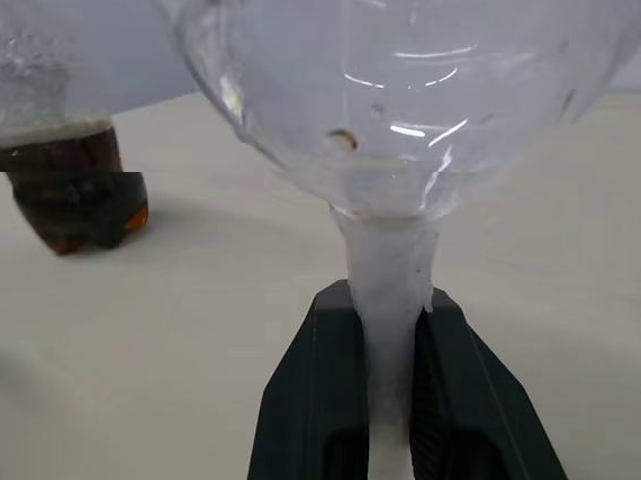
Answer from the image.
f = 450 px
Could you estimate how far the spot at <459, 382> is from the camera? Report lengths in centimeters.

Approximately 6 centimeters

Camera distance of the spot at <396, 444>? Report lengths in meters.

Approximately 0.08 meters

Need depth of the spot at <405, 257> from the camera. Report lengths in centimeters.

Approximately 7 centimeters

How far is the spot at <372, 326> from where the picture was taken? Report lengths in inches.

Approximately 3 inches

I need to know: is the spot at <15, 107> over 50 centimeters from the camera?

No

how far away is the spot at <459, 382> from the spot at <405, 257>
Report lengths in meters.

Approximately 0.02 meters

